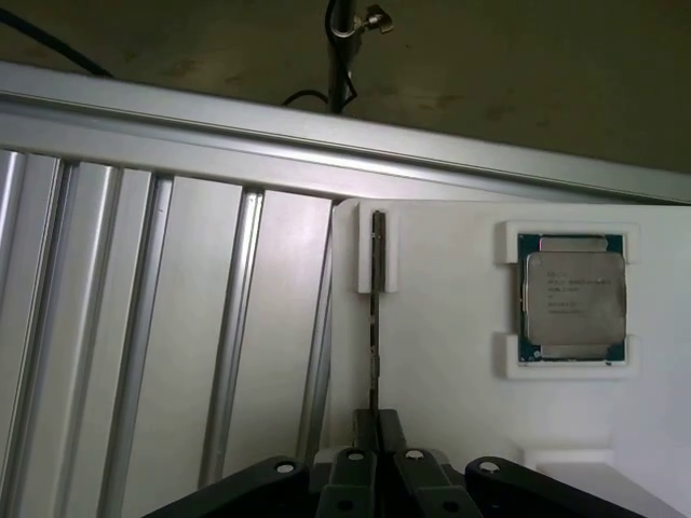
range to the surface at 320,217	18.8 centimeters
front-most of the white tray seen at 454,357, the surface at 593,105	the white tray seen at 454,357
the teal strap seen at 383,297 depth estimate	not in frame
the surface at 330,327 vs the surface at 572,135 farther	the surface at 572,135
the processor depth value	17.2 centimeters
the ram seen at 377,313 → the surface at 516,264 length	6.3 centimeters
